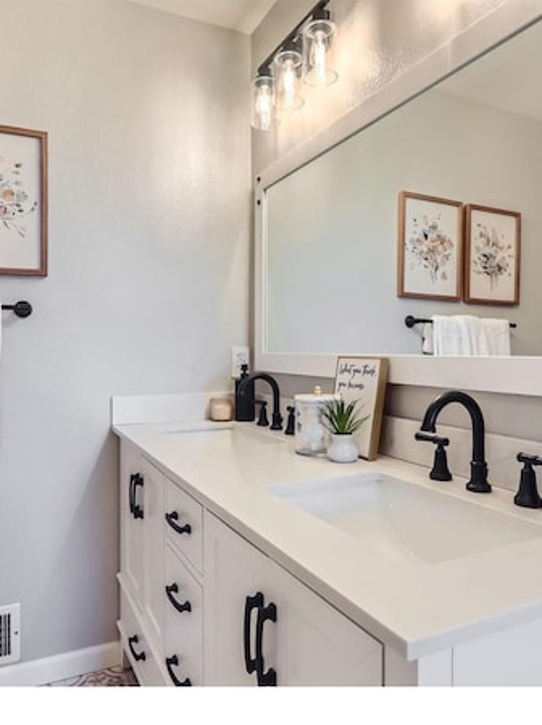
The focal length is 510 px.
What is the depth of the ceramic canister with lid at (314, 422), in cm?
131.8
